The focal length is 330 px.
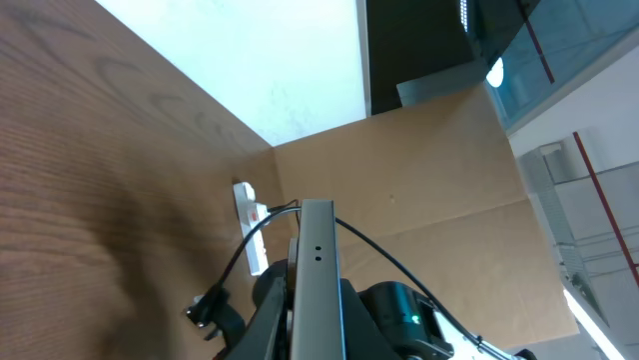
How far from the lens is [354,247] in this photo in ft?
3.528

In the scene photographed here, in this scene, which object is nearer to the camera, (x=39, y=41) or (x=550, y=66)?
(x=39, y=41)

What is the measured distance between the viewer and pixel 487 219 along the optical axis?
102.3cm

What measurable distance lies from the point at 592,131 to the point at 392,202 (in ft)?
7.967

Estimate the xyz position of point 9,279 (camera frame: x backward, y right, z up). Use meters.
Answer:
(-0.250, -0.243, -0.077)

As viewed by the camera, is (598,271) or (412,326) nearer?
(412,326)

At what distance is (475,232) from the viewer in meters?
1.025

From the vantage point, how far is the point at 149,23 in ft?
1.665

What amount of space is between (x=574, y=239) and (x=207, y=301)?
313.6cm

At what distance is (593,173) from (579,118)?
0.727 meters

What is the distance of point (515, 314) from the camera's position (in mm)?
962

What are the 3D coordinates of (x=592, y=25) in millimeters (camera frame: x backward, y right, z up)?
(-2361, 1987, 1135)

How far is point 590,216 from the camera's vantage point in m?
2.571

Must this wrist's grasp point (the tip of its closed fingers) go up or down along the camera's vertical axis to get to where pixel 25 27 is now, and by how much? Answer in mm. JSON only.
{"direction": "up", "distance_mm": 186}

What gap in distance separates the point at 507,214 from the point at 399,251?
13.96 inches

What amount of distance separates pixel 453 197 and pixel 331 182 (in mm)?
406

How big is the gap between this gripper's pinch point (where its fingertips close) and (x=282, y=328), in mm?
28

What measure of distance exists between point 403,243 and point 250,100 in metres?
0.655

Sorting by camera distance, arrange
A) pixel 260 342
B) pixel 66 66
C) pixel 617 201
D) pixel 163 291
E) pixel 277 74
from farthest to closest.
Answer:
pixel 617 201 → pixel 277 74 → pixel 163 291 → pixel 66 66 → pixel 260 342

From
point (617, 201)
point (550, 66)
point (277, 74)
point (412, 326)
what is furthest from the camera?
point (550, 66)

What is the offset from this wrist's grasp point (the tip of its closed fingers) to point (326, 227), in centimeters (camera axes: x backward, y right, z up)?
(-0.4, 0.2, 1.9)

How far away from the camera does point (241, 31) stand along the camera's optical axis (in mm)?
588

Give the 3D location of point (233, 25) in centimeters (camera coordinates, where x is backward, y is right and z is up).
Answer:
(-56.5, -15.6, 27.0)

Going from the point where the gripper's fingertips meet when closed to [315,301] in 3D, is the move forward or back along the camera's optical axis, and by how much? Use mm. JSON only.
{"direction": "back", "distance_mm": 21}

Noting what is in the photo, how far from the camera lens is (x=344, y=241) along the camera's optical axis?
108.2 centimetres

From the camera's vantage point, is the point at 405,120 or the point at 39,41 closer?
the point at 39,41

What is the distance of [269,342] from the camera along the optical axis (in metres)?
0.061
